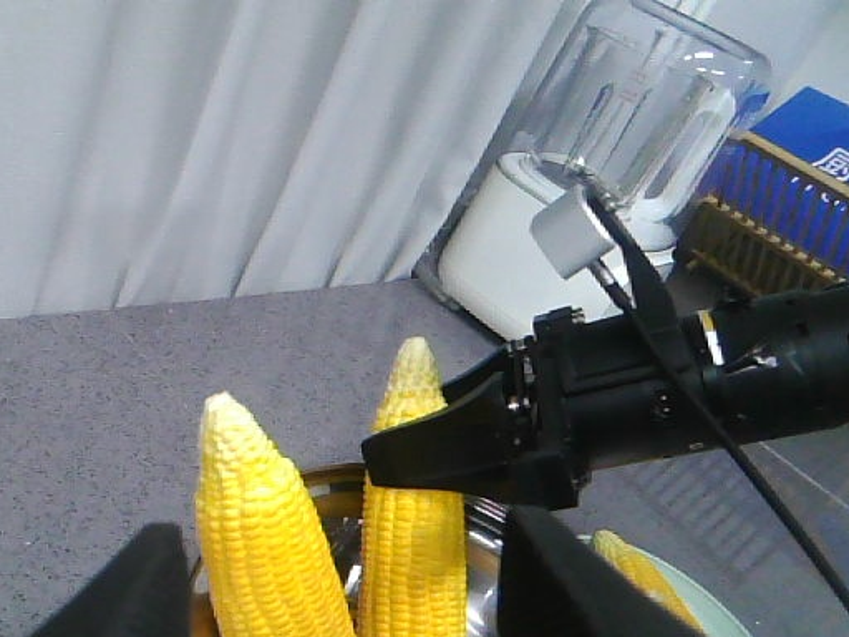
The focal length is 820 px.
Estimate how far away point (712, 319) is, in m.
0.314
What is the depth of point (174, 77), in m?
0.584
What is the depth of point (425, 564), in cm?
35.9
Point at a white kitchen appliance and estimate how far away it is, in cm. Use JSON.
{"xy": [644, 92], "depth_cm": 82.2}
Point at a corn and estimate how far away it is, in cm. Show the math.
Position in the image: (279, 601)
Edges: (214, 608), (333, 572)
Apparent size = √((333 - 214)² + (608 - 572)²) = 124 px
Actual size ≈ 4.5 cm
Distance = focal length · actual size / apparent size = 820 · 4.5 / 124 = 29.8 cm
